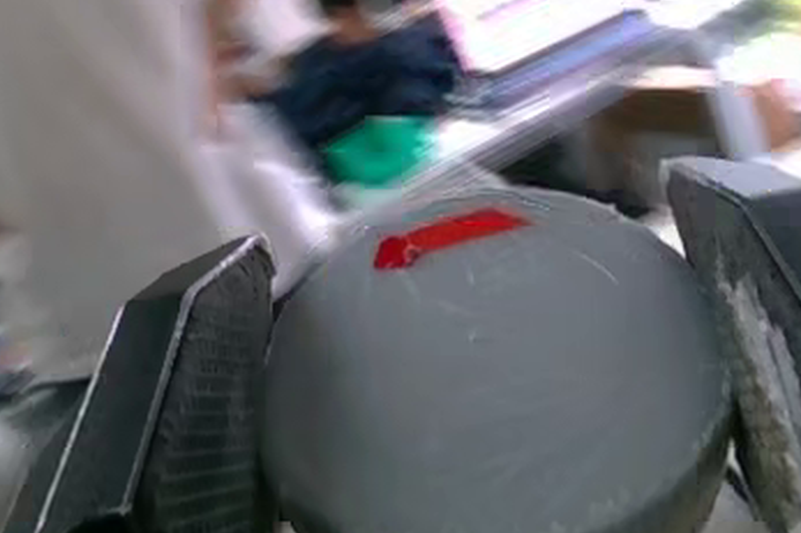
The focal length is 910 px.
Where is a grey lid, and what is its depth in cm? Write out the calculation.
Location: (497, 418)
Opposite edges: (271, 476), (715, 349)
Span in pixels = sqrt((715 - 271)^2 + (476 - 349)^2) = 462 px
Actual span: about 4.3 cm
Distance = focal length * actual span / span in pixels = 910 * 4.3 / 462 = 8.5 cm
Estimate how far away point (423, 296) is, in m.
0.095
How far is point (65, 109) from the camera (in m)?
1.038
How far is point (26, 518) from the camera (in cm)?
6.4
